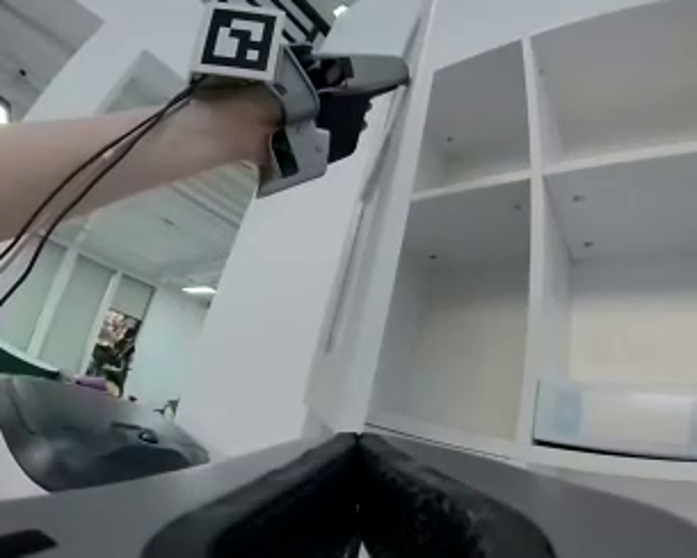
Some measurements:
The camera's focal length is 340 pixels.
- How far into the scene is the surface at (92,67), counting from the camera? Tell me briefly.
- The range from the camera to the surface at (92,67) is 105.2 centimetres.
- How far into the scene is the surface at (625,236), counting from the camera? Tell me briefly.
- The range from the camera to the surface at (625,236) is 41.5 centimetres.
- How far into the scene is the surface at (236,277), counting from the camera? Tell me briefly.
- The range from the camera to the surface at (236,277) is 133.7 centimetres.
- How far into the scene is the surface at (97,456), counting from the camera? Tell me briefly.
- The range from the camera to the surface at (97,456) is 52.6 centimetres.
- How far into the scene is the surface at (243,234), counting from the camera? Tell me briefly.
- The range from the camera to the surface at (243,234) is 148.1 centimetres.
